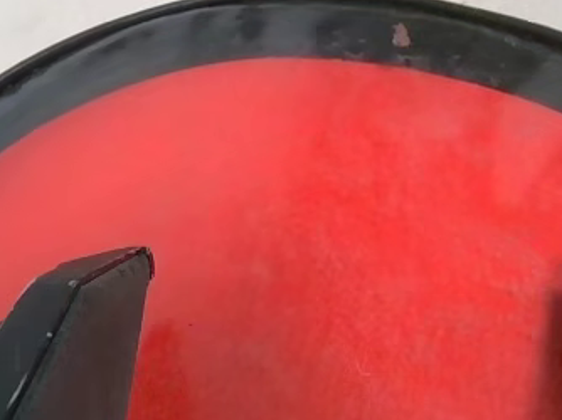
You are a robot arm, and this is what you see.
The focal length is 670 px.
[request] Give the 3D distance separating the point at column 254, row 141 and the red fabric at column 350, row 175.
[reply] 2.3 cm
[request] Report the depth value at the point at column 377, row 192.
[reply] 12.7 cm
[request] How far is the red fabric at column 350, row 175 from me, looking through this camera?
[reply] 13.1 cm
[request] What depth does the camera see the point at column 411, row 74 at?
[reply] 14.6 cm
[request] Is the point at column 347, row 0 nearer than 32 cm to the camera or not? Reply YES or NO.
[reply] YES
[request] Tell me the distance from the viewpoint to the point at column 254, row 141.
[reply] 14.1 cm
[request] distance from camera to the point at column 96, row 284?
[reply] 8.3 cm
